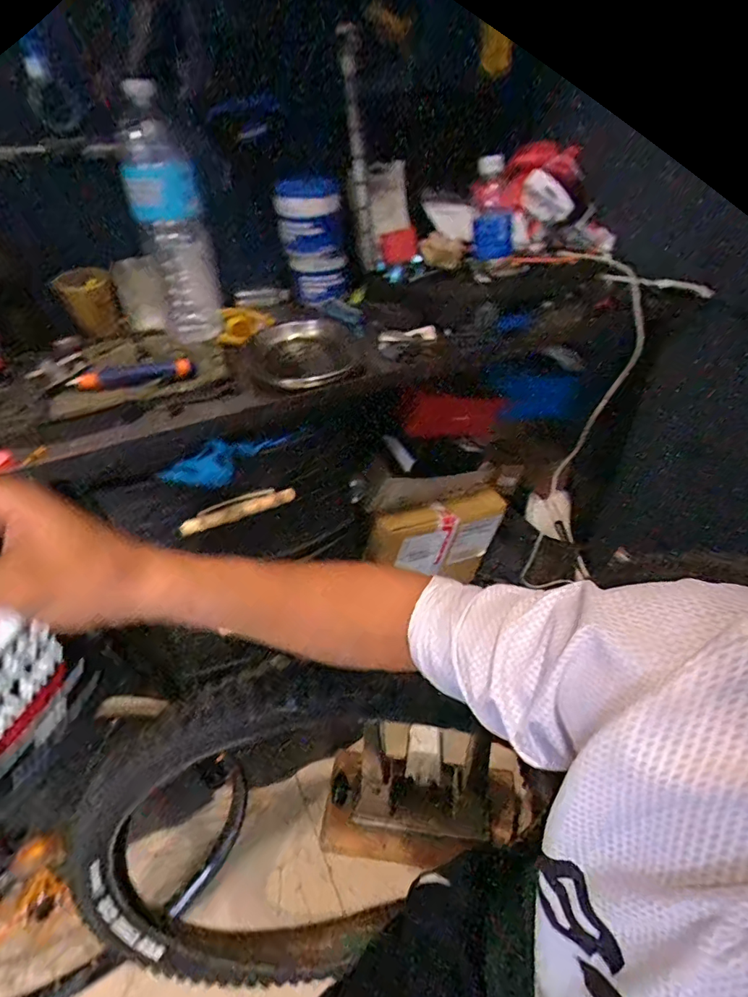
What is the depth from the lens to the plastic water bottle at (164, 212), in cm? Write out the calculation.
Opposite edges: (135, 78), (200, 345)
Real size parallel to the image plane ≈ 40.3 cm
Size in pixels = √((200 − 135)² + (345 − 78)²) = 275 px
Focal length ≈ 490 px
Distance = focal length × real size / size in pixels = 490 × 40.3 / 275 = 71.8 cm
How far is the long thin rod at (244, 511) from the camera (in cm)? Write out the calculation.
Opposite edges: (179, 530), (294, 490)
Real size parallel to the image plane ≈ 15.4 cm
Size in pixels = √((294 − 179)² + (530 − 490)²) = 122 px
Distance = focal length × real size / size in pixels = 490 × 15.4 / 122 = 61.9 cm
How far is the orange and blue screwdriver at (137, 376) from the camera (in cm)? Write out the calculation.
Opposite edges: (67, 385), (194, 367)
Real size parallel to the image plane ≈ 16.6 cm
Size in pixels = √((194 − 67)² + (385 − 367)²) = 128 px
Distance = focal length × real size / size in pixels = 490 × 16.6 / 128 = 63.5 cm
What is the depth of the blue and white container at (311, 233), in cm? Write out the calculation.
Opposite edges: (303, 177), (319, 307)
Real size parallel to the image plane ≈ 21.9 cm
Size in pixels = √((319 − 303)² + (307 − 177)²) = 131 px
Distance = focal length × real size / size in pixels = 490 × 21.9 / 131 = 81.9 cm
